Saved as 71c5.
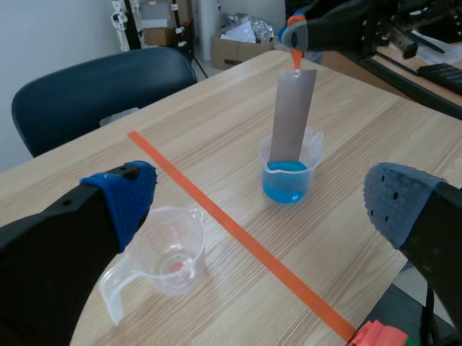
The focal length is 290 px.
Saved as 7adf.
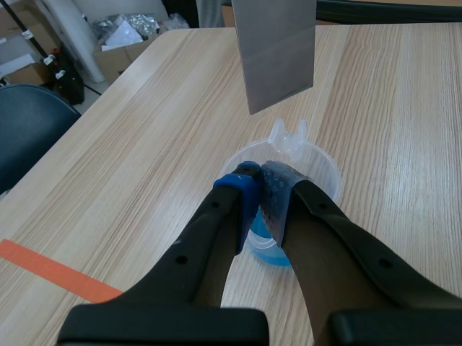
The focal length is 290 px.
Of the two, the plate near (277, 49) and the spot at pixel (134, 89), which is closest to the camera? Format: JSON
{"estimate": "plate near (277, 49)"}
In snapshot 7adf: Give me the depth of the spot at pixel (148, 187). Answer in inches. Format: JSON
{"estimate_in": 13.8}
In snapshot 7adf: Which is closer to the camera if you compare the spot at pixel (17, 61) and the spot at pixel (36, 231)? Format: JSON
{"estimate": "spot at pixel (36, 231)"}
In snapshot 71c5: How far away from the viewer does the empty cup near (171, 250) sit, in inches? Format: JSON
{"estimate_in": 15.6}
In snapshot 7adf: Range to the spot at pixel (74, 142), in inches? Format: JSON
{"estimate_in": 17.2}
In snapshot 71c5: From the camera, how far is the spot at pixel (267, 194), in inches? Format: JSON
{"estimate_in": 17.8}
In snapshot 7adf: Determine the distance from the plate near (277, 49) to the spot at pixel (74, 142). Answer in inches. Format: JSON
{"estimate_in": 15.6}
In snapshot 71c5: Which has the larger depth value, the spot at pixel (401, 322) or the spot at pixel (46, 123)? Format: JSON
{"estimate": "spot at pixel (46, 123)"}
